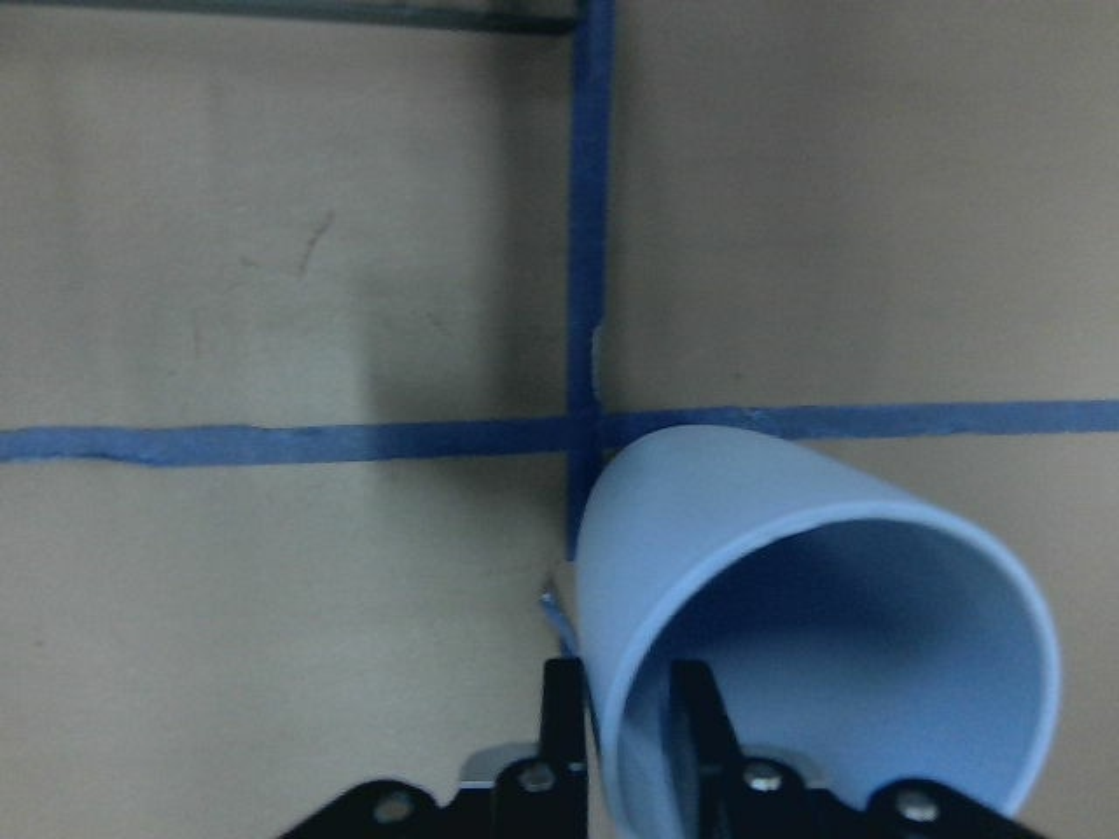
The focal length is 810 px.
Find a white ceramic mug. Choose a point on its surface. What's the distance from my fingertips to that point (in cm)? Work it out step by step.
Where the fingertips would meet: at (627, 713), depth ≈ 16.0 cm
White ceramic mug: at (876, 638), depth ≈ 18.6 cm
Forward = object depth - fingertip depth = 18.6 - 16.0 = 2.6 cm
Right of the fingertips ≈ 5.9 cm
Down from the fingertips ≈ -0.8 cm
Total distance = √(forward² + right² + down²) = √(2.6² + 5.9² + (-0.8)²) = 6.5 cm
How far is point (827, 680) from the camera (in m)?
0.190
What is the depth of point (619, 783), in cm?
11.2
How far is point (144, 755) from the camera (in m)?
0.230
